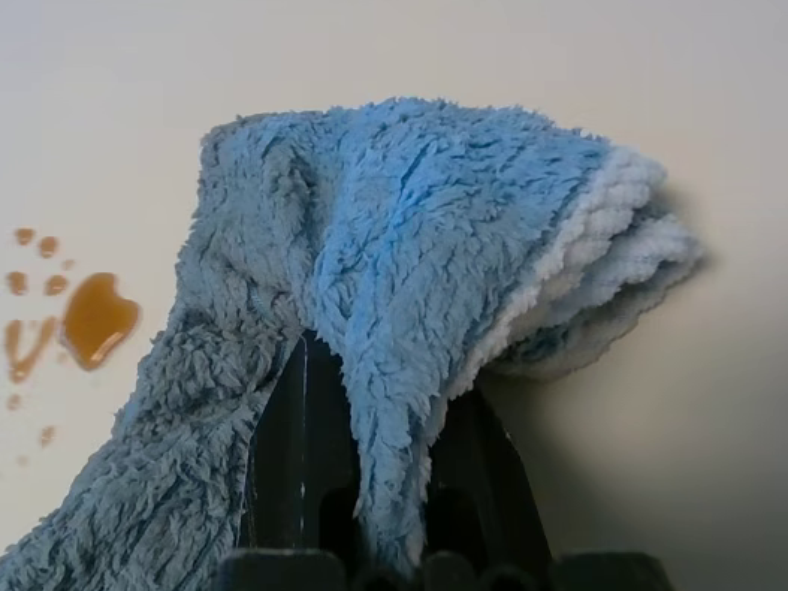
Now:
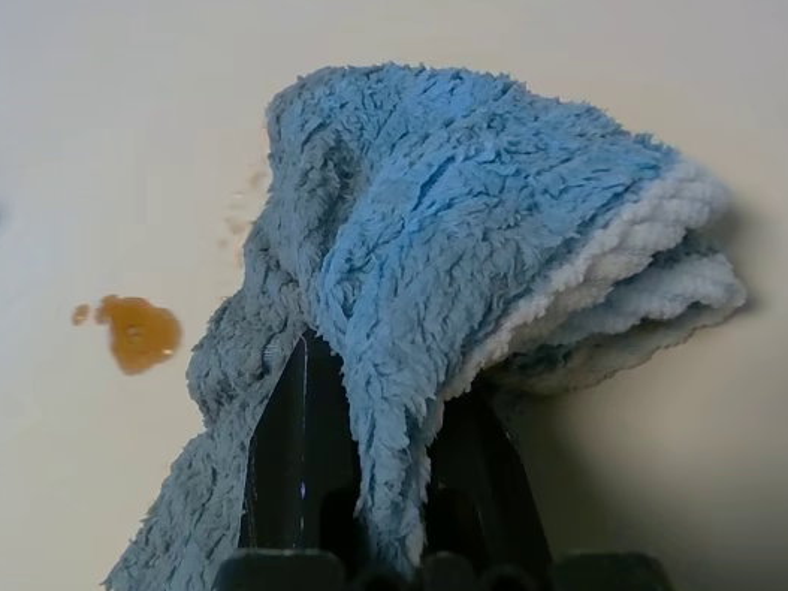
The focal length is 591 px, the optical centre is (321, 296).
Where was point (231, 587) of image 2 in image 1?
on the gripper
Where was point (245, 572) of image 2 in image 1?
on the gripper
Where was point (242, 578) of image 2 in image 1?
on the gripper
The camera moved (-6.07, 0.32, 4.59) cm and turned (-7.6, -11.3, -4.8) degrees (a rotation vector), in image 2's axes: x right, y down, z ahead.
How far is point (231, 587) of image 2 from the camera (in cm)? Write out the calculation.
In image 1: it moves with the camera, so can't triangulate
Depth by eye ≈ 5.8 cm
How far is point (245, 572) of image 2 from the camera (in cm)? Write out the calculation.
In image 1: it moves with the camera, so can't triangulate
Depth by eye ≈ 5.9 cm
